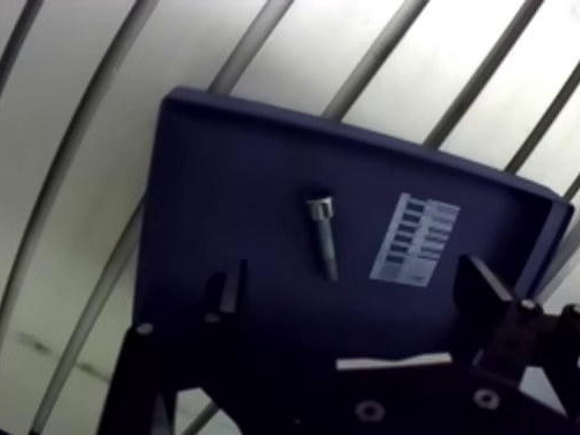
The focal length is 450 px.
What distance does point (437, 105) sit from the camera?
203mm

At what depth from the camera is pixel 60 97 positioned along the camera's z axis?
18.4cm

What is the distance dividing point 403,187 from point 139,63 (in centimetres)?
13.8

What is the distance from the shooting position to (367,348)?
0.830 feet

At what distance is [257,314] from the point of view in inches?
9.31

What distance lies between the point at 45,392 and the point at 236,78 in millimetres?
247

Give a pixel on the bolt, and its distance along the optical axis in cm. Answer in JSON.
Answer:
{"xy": [323, 235], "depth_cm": 20.9}

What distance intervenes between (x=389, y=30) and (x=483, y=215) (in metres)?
0.109

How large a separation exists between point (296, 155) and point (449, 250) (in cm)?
10.0

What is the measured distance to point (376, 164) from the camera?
0.682 ft

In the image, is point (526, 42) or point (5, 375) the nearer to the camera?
point (526, 42)

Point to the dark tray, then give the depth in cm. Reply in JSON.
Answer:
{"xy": [218, 174], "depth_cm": 20.3}

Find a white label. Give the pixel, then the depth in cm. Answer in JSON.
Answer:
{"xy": [416, 237], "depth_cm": 22.6}

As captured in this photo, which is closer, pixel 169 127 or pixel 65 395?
pixel 169 127

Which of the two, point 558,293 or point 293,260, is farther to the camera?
point 558,293

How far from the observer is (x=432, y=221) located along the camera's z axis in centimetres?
22.3

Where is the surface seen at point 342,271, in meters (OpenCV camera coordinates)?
(0.027, 0.028, 0.230)

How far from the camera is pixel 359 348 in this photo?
25.2cm

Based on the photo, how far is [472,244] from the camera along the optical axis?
23.1cm

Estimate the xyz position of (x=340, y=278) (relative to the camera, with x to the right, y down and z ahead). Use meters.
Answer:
(0.027, 0.032, 0.232)
